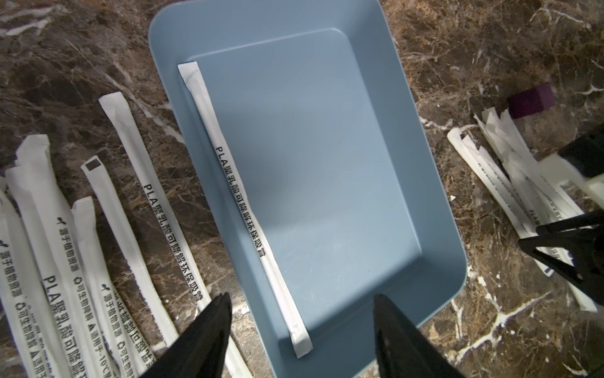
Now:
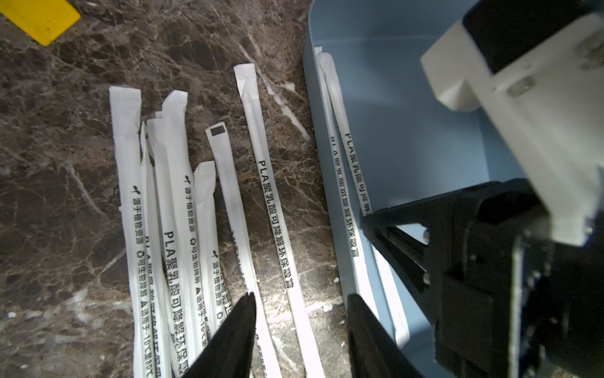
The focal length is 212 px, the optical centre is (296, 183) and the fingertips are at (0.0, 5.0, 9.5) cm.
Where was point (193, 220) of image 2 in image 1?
[76, 259]
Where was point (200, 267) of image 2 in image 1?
[93, 304]
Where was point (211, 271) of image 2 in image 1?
[104, 305]
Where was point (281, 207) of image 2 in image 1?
[178, 225]
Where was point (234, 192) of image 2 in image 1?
[122, 222]
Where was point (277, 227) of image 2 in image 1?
[175, 245]
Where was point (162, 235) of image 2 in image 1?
[42, 281]
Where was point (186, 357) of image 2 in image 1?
out of view
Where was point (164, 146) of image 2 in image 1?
[30, 193]
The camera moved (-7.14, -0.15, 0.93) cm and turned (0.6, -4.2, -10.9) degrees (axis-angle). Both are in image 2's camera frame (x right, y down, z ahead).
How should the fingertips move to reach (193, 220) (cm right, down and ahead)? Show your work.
In image 1: (76, 259)
Lens distortion: small
Without the rotation = (76, 259) rotated by (-0.6, 4.2, 10.9) degrees = (96, 217)
Disparity in x = 96 - 193 = -97 px
Pixels from centre = 96 - 296 = -200 px
Depth = (focal length · move right - pixels from centre · move ahead) / disparity = (212 · (-7.14) - (-200) · 0.93) / (-97) = (-1513.68 - (-186)) / (-97) = -1327.68 / (-97) = 13.7 cm
Right of the camera ≈ -6.6 cm
Down from the camera ≈ 2.2 cm
From the fingertips = (right, down, depth) - fingertips = (-6.6, 2.2, 13.7) - (0.0, 5.0, 9.5) = (-6.6, -2.8, 4.2) cm
Between the fingers? no
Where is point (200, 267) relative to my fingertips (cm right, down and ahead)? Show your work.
In image 1: (93, 304)
Lens distortion: small
Without the rotation = (93, 304) rotated by (-0.6, 4.2, 10.9) degrees = (102, 262)
Disparity in x = 102 - 200 = -98 px
Pixels from centre = 102 - 296 = -194 px
Depth = (focal length · move right - pixels from centre · move ahead) / disparity = (212 · (-7.14) - (-194) · 0.93) / (-98) = (-1513.68 - (-180.42)) / (-98) = -1333.26 / (-98) = 13.6 cm
Right of the camera ≈ -6.1 cm
Down from the camera ≈ 5.1 cm
From the fingertips = (right, down, depth) - fingertips = (-6.1, 5.1, 13.6) - (0.0, 5.0, 9.5) = (-6.1, 0.1, 4.1) cm
Between the fingers? no
